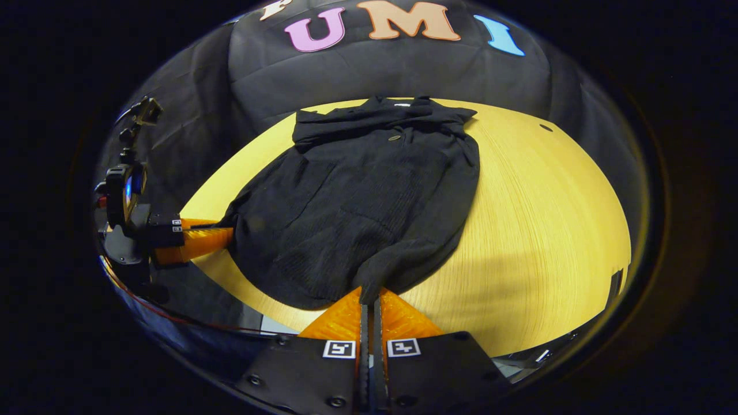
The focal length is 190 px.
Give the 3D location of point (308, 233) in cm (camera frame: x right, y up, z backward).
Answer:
(-5.8, -0.9, -19.3)

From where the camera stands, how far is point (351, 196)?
21.3 cm

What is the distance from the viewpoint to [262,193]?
25.7cm

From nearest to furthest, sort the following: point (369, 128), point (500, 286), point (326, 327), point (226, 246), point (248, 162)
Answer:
1. point (326, 327)
2. point (500, 286)
3. point (226, 246)
4. point (369, 128)
5. point (248, 162)

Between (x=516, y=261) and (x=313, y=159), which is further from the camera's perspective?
(x=313, y=159)

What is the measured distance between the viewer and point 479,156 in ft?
0.794

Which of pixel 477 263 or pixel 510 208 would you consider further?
pixel 510 208

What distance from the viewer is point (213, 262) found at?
0.201 metres

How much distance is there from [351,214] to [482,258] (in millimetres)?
135

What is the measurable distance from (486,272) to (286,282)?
0.609 ft

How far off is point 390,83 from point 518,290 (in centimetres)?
81.9

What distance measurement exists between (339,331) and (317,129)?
0.374m

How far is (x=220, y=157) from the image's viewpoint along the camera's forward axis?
0.716 meters

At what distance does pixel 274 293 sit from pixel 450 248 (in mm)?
175

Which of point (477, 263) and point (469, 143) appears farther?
point (469, 143)

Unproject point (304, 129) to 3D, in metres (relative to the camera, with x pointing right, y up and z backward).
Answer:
(-0.127, 0.229, -0.338)

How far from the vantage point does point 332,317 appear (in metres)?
0.100

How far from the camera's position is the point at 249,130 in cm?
83.0

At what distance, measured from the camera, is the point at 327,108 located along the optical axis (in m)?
0.578

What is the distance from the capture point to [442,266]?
0.505 feet

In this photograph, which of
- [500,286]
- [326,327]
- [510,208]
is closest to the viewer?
[326,327]

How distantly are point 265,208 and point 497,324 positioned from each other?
0.302 m

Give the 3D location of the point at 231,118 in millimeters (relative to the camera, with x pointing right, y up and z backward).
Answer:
(-738, 672, -687)
